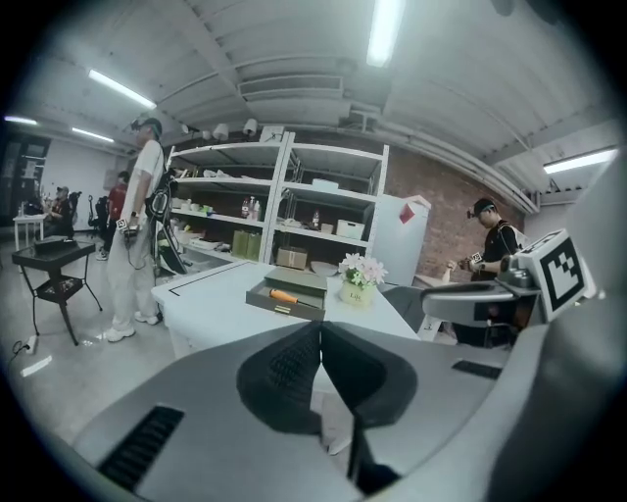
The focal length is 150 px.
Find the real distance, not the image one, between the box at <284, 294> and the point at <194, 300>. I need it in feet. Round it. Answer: 1
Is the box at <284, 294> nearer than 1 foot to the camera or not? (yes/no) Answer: No
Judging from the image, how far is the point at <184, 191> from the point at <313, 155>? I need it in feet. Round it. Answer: 8
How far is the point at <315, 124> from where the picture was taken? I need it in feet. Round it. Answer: 6
